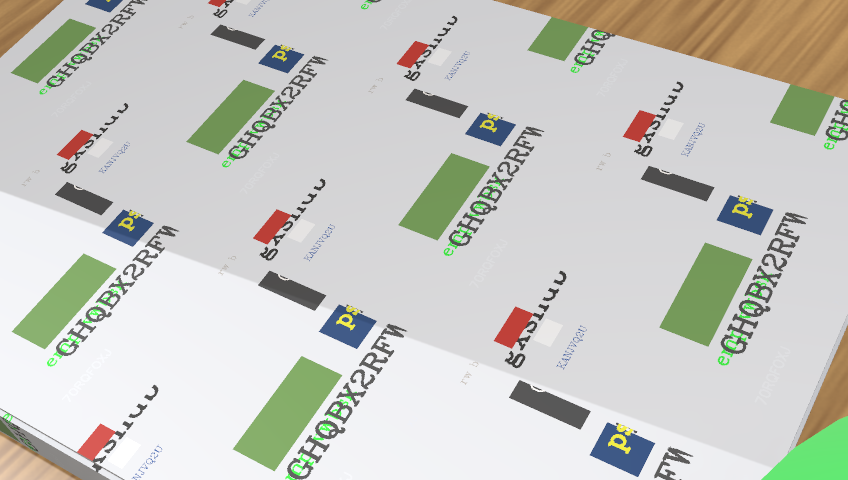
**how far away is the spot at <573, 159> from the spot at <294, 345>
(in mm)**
roughly 67 mm

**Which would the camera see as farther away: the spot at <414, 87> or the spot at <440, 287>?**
the spot at <414, 87>

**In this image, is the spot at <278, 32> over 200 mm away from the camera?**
yes

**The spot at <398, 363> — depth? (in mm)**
roughly 193 mm

